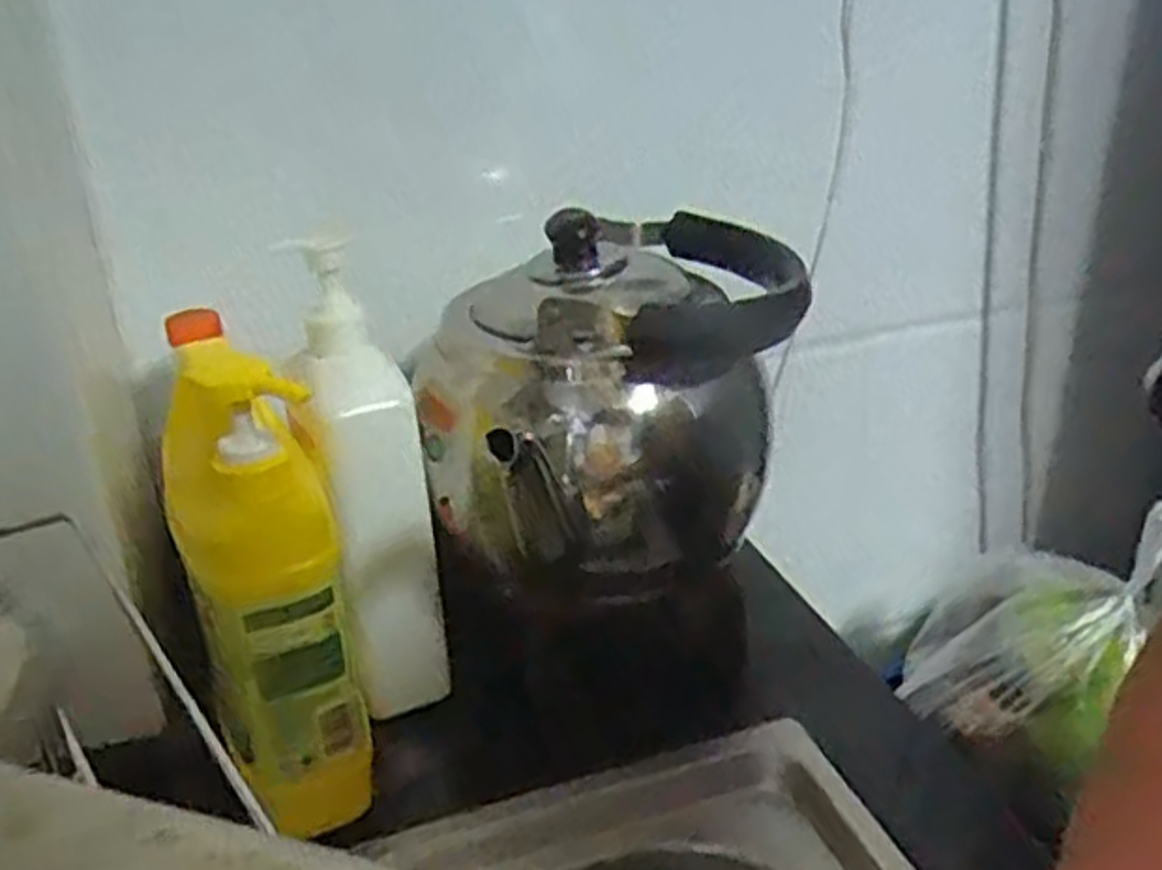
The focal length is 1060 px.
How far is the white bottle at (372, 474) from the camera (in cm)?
56.7
